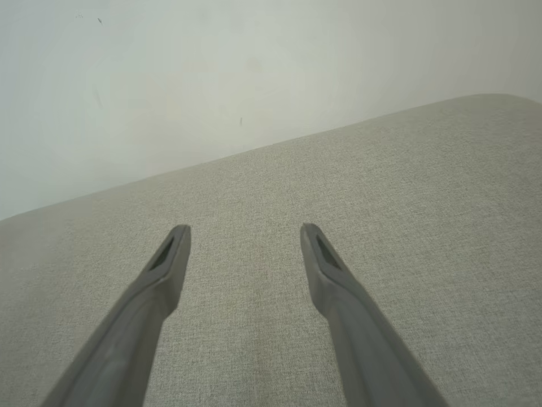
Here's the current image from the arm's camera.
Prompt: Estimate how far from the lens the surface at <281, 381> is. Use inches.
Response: about 6.7 in

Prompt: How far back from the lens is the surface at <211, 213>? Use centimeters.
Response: about 30.2 cm

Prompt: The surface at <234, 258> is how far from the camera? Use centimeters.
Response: about 24.6 cm

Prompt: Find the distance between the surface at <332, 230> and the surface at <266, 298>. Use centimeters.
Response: about 8.3 cm

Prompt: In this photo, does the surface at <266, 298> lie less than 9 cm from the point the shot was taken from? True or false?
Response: false

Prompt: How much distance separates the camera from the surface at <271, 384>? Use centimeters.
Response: about 17.1 cm

